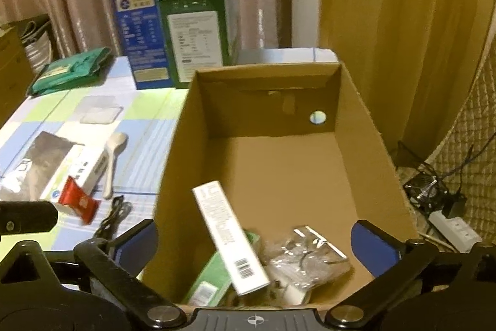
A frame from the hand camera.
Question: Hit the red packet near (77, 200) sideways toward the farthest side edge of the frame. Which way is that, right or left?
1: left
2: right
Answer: 2

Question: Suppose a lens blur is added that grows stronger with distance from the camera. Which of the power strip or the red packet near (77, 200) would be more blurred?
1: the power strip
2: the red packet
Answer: 1

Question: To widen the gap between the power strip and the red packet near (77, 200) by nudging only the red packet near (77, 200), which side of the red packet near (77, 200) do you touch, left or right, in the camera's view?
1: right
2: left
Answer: 1

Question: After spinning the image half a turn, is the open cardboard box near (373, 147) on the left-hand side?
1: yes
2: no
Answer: 1

